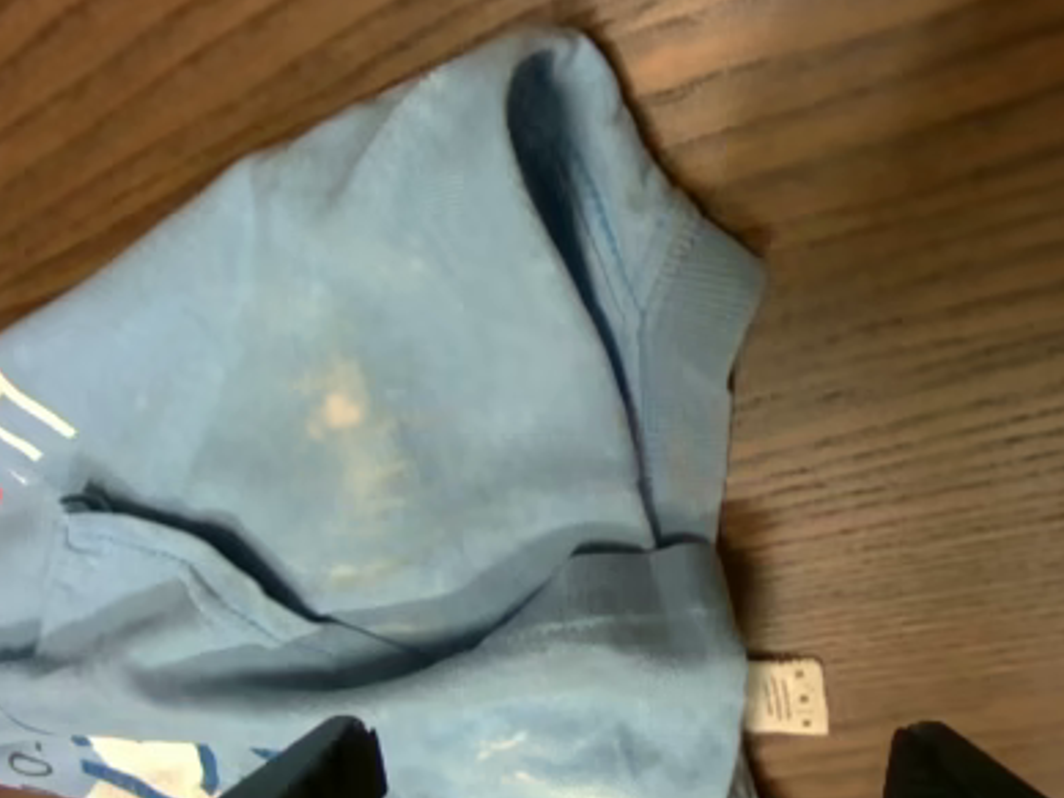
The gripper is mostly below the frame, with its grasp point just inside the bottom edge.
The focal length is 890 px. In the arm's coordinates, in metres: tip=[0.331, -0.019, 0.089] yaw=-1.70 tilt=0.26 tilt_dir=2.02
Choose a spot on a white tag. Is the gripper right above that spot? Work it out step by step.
White tag: pixel (788, 692)
Spot straight below the gripper: (742, 359)
Gap right in the picture: about 0.018 m
Gap up in the picture: about -0.088 m
Picture right, in the arm's axes = (cos(yaw), sin(yaw)) = (cos(-1.70), sin(-1.70)) = (-0.129, -0.992)
Picture up, in the arm's axes = (-sin(yaw), cos(yaw)) = (0.992, -0.129)
Move = gap right * picture right + gap up * picture up = 0.018 * (-0.129, -0.992) + (-0.088) * (0.992, -0.129) = (-0.090, -0.007) m
New position = tip + move = (0.331, -0.019) + (-0.090, -0.007) = (0.241, -0.026) m
Distance to move = sqrt((-0.090)^2 + (-0.007)^2) = 0.090 m
Lined up (within 0.02 m)? 0.090 >= 0.02, so no
